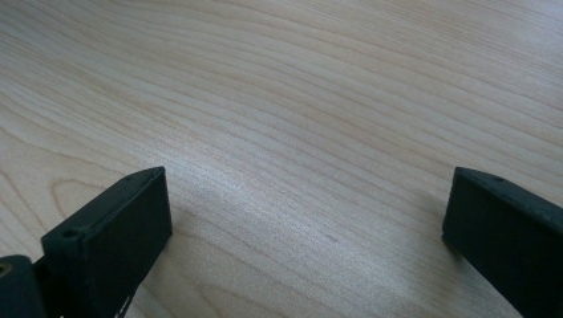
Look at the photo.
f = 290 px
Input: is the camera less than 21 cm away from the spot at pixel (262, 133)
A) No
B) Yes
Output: B
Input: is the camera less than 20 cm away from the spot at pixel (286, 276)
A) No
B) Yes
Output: B
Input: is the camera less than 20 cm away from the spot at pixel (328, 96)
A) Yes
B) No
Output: A
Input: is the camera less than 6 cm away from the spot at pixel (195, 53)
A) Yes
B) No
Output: B
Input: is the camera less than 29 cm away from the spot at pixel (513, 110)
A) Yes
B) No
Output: A
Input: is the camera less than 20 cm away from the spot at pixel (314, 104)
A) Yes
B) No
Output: A
